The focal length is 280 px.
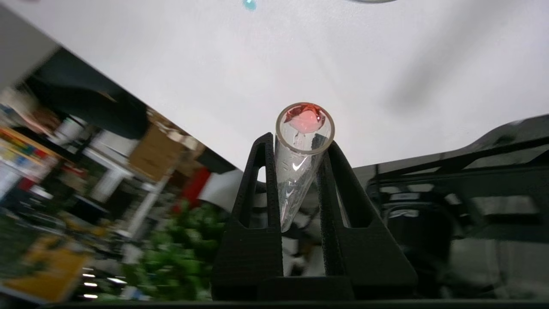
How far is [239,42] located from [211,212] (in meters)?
2.25

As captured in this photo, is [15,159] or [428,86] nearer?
[428,86]

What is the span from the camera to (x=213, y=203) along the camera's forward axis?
8.467 feet

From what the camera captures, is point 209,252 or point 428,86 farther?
point 209,252

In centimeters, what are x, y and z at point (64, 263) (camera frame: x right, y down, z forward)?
(-196.2, 105.1, 259.8)

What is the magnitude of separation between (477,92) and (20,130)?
87.01 inches

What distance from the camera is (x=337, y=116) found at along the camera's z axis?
12.57 inches

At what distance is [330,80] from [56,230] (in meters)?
2.98

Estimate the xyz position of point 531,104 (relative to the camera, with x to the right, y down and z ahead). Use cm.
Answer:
(20.2, -3.7, 21.3)

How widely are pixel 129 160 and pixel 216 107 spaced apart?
6.580 feet

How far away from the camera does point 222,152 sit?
1.793ft

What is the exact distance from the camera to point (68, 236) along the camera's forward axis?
2516mm

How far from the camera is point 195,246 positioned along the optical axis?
2170 mm

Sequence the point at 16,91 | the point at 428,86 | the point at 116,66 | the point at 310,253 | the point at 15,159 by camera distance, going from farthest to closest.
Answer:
1. the point at 310,253
2. the point at 15,159
3. the point at 16,91
4. the point at 116,66
5. the point at 428,86

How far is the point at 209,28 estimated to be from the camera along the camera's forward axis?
0.29 metres

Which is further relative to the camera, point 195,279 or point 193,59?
point 195,279

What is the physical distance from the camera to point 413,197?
37.9cm

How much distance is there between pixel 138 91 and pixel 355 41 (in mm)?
387

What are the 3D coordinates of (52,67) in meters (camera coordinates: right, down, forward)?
(-0.817, -0.315, 1.019)

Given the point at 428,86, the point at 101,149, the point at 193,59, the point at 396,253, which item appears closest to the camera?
the point at 396,253

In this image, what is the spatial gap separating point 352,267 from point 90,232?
3.15m

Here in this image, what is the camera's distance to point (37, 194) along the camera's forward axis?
7.302 ft

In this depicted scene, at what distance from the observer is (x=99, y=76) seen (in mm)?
1083
